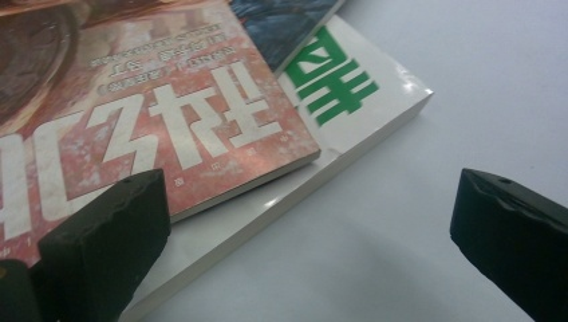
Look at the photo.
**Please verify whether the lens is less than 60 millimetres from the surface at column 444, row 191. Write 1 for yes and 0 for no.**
0

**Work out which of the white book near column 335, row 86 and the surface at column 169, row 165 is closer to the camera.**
surface at column 169, row 165

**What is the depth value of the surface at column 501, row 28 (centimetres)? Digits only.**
19.4

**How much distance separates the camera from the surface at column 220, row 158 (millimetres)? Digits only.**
105

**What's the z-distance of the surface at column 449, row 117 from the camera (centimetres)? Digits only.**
15.6

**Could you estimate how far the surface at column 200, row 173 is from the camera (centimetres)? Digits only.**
10.1

